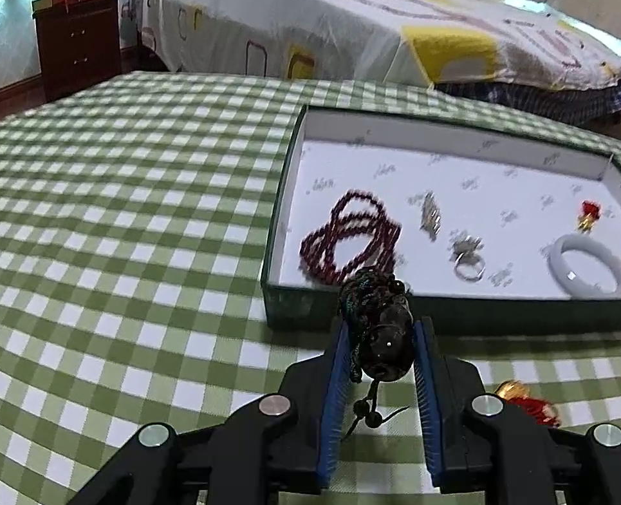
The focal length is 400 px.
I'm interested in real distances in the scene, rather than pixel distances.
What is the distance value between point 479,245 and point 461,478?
0.731 feet

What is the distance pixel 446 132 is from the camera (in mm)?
336

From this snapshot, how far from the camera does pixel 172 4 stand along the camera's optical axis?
117.6 centimetres

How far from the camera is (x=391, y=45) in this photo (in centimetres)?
49.4

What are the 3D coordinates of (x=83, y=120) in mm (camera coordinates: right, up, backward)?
(-263, 141, -378)

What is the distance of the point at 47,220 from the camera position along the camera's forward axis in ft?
0.845

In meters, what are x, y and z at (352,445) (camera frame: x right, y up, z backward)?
(0.016, -0.086, -0.162)

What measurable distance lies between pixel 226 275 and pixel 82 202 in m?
0.146

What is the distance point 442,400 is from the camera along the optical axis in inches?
3.02

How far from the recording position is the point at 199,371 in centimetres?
18.5

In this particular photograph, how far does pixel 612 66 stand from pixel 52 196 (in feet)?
5.042

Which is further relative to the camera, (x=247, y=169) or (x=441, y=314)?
(x=247, y=169)

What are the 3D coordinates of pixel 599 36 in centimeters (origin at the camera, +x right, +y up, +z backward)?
(119.8, 93.6, -117.2)

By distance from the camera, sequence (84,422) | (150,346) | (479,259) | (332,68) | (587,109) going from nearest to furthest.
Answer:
(84,422), (150,346), (479,259), (332,68), (587,109)

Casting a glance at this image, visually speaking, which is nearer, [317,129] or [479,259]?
[479,259]

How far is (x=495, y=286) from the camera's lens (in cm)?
23.1

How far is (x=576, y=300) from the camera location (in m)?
0.177

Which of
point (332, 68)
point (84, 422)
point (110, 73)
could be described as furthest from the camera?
point (110, 73)

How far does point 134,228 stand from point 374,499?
0.723ft

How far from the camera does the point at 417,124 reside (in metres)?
0.334

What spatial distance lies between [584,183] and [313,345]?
0.333m

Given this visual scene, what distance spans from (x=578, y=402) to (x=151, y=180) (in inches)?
13.03

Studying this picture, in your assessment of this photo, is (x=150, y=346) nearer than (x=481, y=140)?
Yes
